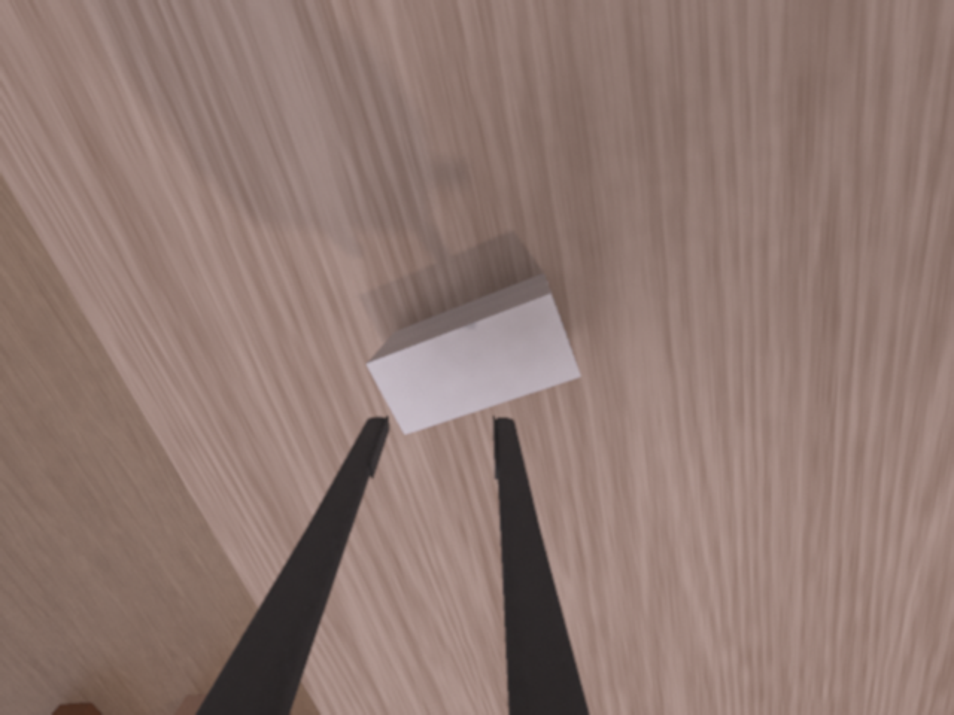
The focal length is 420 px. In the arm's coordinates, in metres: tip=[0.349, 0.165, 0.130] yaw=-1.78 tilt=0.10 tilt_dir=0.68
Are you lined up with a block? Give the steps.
Block: pixel (474, 356)
Where the gripper would land: (459, 367)
Gap right in the image ≈ 0.006 m
Gap up in the image ≈ 0.004 m
Image right, in the arm's axes = (cos(yaw), sin(yaw)) = (cos(-1.78), sin(-1.78)) = (-0.208, -0.978)
Image up, in the arm's axes = (-sin(yaw), cos(yaw)) = (0.978, -0.208)
Move = gap right × image right + gap up × image up = 0.006 × (-0.208, -0.978) + 0.004 × (0.978, -0.208) = (0.003, -0.007) m
Goal = tip + move = (0.349, 0.165) + (0.003, -0.007) = (0.352, 0.158) m
Length of the move = √(0.003² + (-0.007)²) = 0.008 m
Lined up (within 0.02 m)? 0.008 < 0.02, so yes
